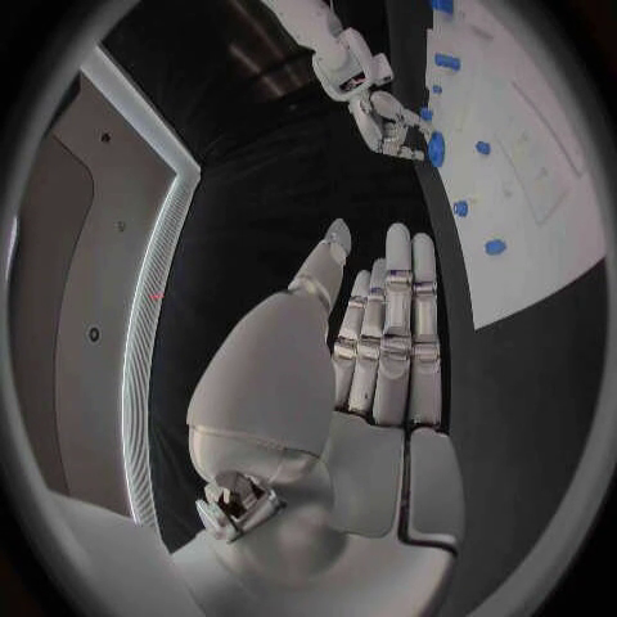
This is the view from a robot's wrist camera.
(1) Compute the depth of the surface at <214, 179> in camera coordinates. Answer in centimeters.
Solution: 124 cm
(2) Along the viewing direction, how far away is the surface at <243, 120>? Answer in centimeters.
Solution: 106 cm
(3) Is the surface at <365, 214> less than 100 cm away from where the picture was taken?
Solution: yes
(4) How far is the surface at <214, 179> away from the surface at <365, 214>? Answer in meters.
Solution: 1.34 m
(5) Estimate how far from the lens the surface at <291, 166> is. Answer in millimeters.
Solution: 922 mm
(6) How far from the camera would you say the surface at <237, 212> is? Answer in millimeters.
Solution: 987 mm
